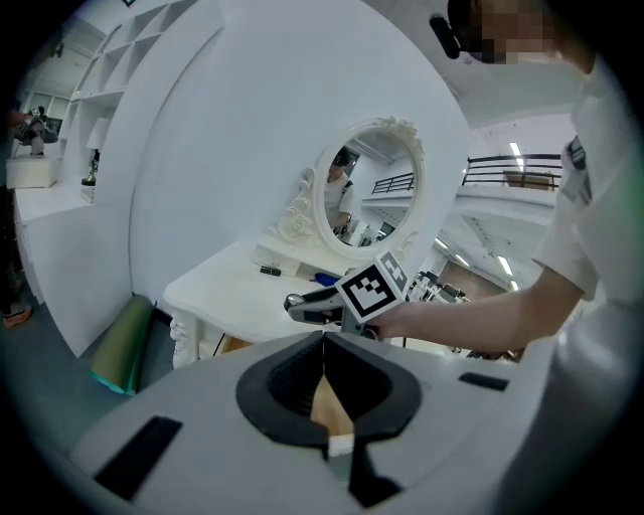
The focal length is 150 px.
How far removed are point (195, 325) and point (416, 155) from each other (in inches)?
42.01

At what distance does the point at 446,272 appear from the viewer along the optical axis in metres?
5.20

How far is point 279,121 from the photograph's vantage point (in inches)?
20.01

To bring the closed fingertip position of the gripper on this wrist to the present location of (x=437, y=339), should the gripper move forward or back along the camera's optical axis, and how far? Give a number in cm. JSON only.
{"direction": "forward", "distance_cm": 5.9}

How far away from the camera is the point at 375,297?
0.18 m

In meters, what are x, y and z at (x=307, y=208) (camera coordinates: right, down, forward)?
(-0.060, -0.205, 0.613)

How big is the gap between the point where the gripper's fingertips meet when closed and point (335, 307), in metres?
0.11

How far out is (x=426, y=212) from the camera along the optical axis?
0.69 meters

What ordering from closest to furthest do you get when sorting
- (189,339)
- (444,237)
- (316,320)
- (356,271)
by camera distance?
(356,271)
(316,320)
(189,339)
(444,237)

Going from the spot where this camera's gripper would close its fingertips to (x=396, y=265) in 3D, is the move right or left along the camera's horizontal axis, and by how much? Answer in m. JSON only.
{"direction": "right", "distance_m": 0.102}

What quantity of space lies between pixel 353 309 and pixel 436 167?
909 millimetres

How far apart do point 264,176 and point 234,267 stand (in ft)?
1.31

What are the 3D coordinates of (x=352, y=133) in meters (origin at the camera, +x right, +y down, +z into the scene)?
(0.132, -0.532, 0.533)

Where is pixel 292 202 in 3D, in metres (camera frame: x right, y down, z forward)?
(-0.124, -0.231, 0.608)

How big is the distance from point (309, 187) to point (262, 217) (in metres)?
0.24

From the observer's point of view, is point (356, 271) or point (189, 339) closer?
point (356, 271)

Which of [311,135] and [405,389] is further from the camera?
[311,135]

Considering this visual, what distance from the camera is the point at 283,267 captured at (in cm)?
55.8

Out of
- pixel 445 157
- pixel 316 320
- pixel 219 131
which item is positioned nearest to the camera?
pixel 316 320

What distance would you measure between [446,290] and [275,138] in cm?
651.2

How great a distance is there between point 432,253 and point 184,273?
665.4 cm

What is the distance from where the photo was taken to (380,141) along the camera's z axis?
2.002 ft

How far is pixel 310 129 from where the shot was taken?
0.54 m

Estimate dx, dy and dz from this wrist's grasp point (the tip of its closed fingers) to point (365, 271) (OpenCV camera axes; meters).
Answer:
(0.046, -0.037, 0.072)

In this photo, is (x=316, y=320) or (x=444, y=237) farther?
(x=444, y=237)

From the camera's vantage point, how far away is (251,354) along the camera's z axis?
0.213 feet

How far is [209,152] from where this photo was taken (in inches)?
19.83
